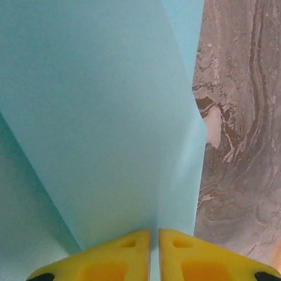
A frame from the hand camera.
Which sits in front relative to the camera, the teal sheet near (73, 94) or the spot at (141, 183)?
The teal sheet near (73, 94) is the nearer one.
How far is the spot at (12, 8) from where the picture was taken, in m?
Its depth is about 0.055 m.
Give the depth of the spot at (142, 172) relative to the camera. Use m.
0.094 m, roughly.
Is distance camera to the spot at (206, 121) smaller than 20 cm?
yes
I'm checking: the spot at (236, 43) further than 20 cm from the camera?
no
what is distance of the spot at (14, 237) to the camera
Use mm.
Maybe 70 mm.
